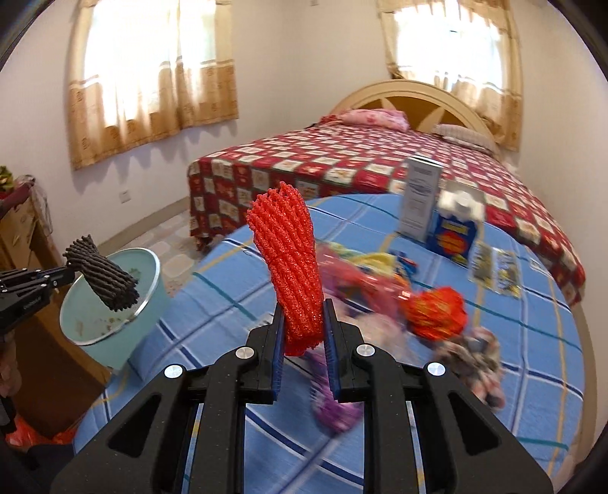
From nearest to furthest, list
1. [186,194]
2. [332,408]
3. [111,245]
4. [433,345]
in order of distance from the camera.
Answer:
[332,408], [433,345], [111,245], [186,194]

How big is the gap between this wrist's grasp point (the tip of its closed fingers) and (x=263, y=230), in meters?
0.055

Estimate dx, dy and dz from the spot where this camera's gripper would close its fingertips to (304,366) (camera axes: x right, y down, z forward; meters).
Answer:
(0.002, 0.067, 0.059)

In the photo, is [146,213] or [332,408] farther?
[146,213]

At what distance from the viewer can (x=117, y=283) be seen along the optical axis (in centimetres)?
16.9

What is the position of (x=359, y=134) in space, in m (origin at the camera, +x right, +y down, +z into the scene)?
(0.409, -0.802, 1.466)

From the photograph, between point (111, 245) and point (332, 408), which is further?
point (111, 245)

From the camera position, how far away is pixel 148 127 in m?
1.257

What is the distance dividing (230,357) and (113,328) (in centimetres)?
48.8

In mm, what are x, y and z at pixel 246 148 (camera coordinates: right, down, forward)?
(-258, -480, 1026)

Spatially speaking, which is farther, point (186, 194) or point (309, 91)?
point (309, 91)

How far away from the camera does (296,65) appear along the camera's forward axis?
2265 mm

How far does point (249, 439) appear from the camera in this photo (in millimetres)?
126

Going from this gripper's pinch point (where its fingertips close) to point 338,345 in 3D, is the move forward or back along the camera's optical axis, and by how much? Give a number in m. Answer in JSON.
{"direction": "back", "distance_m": 0.050}

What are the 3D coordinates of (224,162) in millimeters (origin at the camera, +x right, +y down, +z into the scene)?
(-318, -361, 891)

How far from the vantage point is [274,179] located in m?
0.778

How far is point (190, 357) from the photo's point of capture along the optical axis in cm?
18.3

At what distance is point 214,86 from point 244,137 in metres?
0.691

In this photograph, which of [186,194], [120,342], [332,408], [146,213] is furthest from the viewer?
[186,194]

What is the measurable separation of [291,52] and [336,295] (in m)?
3.203

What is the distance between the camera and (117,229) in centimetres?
140.0

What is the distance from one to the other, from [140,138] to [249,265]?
1665 mm

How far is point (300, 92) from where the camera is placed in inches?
96.71

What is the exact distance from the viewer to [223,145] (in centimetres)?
203.5

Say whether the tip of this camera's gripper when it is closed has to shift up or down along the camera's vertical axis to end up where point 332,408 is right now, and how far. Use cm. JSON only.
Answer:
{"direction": "down", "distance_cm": 7.6}

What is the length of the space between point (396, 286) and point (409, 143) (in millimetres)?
1395

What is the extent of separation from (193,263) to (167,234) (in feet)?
1.650
